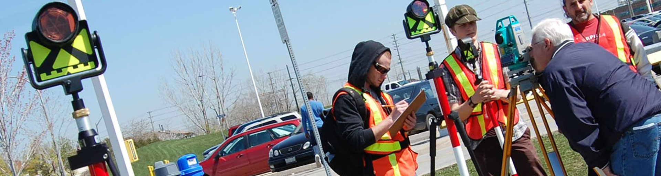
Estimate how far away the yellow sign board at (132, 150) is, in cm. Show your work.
Edges: (128, 138), (134, 162)
True size ≈ 24.7 cm
Size in pixels = √((134 − 128)² + (162 − 138)²) = 25 px
Focal length ≈ 660 px
Depth = focal length × true size ÷ size in pixels = 660 × 24.7 ÷ 25 = 652.1 cm
